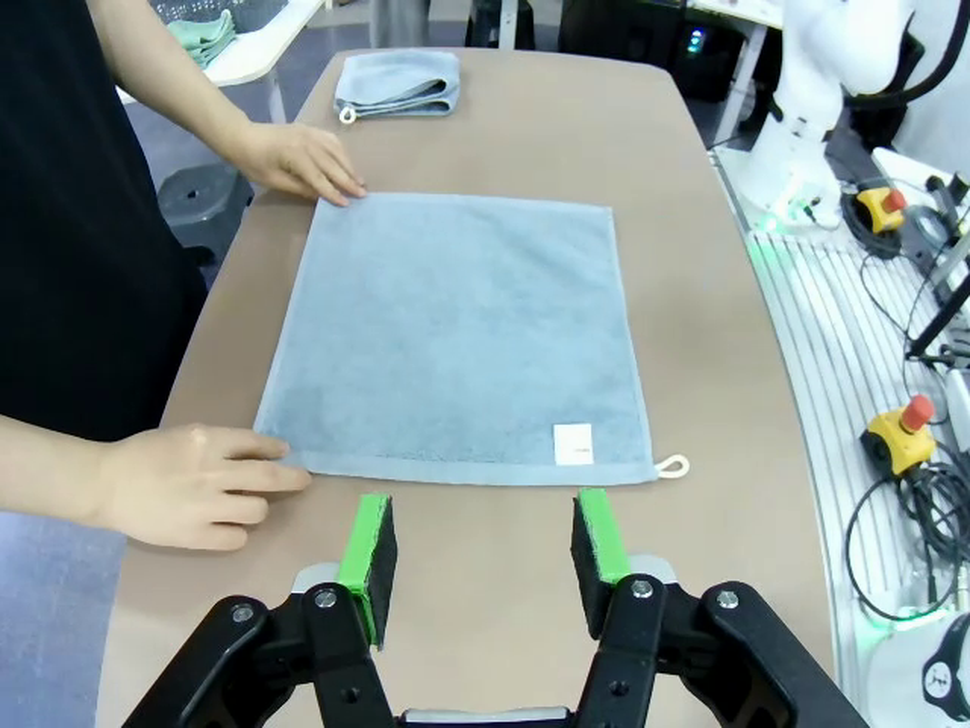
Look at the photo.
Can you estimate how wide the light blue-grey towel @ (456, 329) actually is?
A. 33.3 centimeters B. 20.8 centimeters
A
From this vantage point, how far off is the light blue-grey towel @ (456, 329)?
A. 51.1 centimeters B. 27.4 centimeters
A
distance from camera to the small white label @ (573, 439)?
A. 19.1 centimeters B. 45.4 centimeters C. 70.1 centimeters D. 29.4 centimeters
B
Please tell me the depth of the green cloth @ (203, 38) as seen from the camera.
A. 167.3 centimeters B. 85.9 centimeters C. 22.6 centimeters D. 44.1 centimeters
B
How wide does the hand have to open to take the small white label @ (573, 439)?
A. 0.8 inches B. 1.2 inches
B
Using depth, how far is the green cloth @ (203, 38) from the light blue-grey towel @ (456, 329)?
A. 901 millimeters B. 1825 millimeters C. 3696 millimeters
A
